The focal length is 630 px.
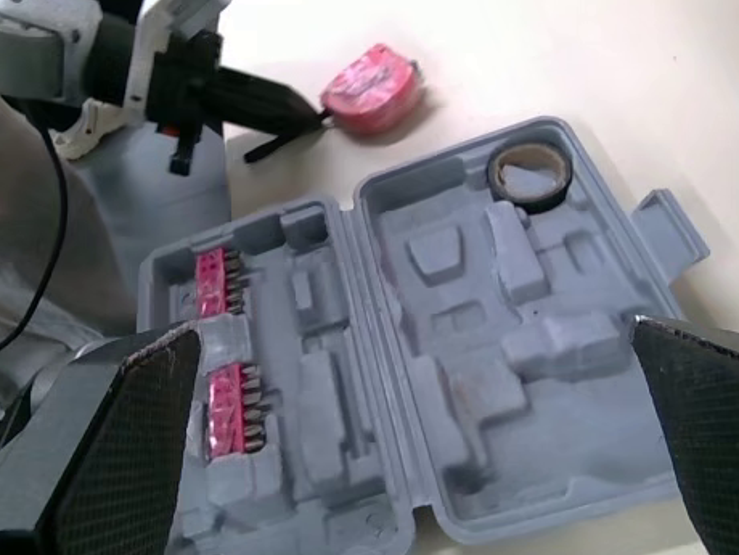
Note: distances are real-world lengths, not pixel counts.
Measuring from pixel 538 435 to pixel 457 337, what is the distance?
5.9 cm

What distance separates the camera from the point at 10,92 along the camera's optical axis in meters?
0.356

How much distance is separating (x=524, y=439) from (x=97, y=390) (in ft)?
0.721

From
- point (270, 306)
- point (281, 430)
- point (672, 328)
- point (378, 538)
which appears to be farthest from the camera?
point (270, 306)

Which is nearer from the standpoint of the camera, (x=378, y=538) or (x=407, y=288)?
(x=378, y=538)

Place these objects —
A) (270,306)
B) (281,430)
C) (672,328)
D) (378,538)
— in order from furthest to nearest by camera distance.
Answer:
(270,306), (281,430), (378,538), (672,328)

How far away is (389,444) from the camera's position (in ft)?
0.844

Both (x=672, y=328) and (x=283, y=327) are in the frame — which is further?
(x=283, y=327)

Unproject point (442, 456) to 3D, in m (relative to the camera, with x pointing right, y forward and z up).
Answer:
(0.030, 0.253, -0.072)

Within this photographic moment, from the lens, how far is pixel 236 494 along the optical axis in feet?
0.873

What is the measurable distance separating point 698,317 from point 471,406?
0.109 meters

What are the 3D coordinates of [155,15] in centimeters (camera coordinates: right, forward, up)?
(-11.6, 33.5, 14.1)

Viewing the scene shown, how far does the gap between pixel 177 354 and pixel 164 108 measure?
0.315 metres

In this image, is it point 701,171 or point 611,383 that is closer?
point 611,383

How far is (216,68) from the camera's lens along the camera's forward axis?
377 millimetres

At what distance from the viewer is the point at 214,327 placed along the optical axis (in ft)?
1.053

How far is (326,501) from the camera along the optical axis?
263 millimetres

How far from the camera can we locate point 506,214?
31.6 centimetres

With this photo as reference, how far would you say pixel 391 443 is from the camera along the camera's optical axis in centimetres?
25.8

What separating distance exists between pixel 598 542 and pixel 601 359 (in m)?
0.075

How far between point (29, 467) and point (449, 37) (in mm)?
427

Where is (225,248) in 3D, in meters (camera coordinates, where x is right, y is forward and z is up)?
(-0.082, 0.357, 0.017)

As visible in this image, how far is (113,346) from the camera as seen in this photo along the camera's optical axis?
0.085 m
